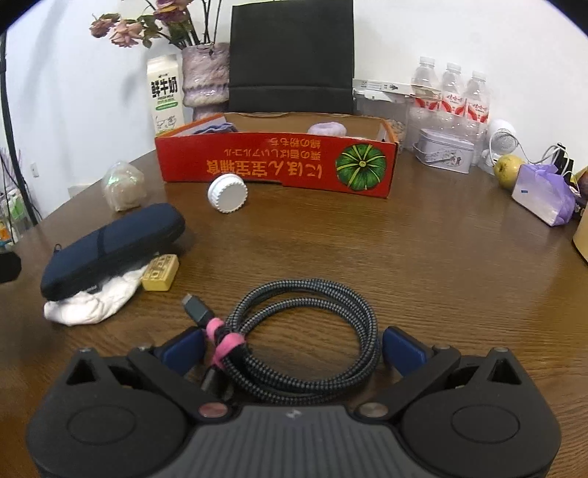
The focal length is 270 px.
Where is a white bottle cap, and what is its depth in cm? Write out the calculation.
Pixel: (227, 193)
Opposite edges: (213, 207), (241, 179)
Size in the image = √((241 - 213)² + (207 - 179)²) = 40 px
Actual size ≈ 4.0 cm
Depth = focal length × actual size / size in the image = 270 × 4.0 / 40 = 27.0 cm
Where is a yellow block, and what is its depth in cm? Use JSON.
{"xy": [160, 273], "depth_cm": 18.6}
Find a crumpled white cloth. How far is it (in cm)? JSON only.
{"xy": [92, 301], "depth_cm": 15.8}
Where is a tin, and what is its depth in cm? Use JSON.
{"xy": [445, 154], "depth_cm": 42.2}
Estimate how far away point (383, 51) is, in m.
0.438
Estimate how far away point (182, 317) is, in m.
0.170
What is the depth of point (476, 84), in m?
0.392
